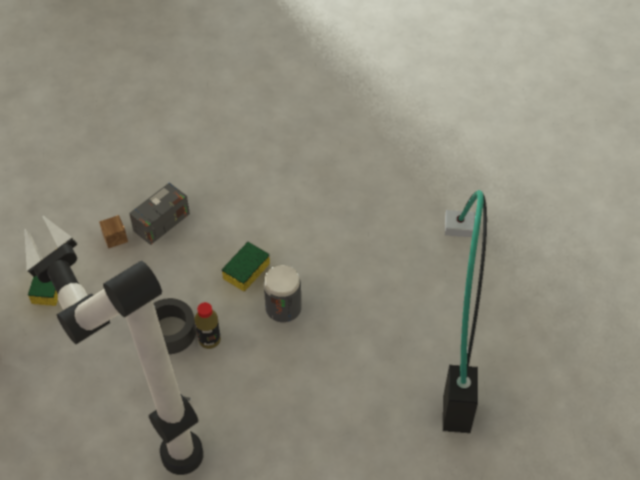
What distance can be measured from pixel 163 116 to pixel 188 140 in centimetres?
10.5

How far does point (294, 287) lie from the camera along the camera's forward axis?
2.165 m

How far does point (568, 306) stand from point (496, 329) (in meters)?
0.171

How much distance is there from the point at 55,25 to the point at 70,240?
106.3cm

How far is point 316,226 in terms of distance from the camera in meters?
2.402

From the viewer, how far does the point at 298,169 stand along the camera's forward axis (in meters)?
2.505

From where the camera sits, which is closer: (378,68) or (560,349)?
(560,349)

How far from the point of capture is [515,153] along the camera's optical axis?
8.316 feet

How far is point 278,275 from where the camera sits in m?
2.183

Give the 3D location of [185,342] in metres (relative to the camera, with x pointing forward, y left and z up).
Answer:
(2.190, 0.279, -0.213)

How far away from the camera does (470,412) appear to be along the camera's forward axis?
2020 millimetres

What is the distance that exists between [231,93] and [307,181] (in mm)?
348

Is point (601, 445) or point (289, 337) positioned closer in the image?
point (601, 445)

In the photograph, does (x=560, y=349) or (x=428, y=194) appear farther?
(x=428, y=194)

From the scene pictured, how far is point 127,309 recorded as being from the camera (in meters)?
1.620

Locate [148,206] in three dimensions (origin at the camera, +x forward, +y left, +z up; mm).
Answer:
(2350, 382, 75)

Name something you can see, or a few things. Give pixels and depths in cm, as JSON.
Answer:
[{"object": "block", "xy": [113, 231], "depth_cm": 233.5}, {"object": "box", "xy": [159, 213], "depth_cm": 233.8}]

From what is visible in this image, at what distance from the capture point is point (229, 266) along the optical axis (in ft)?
7.512
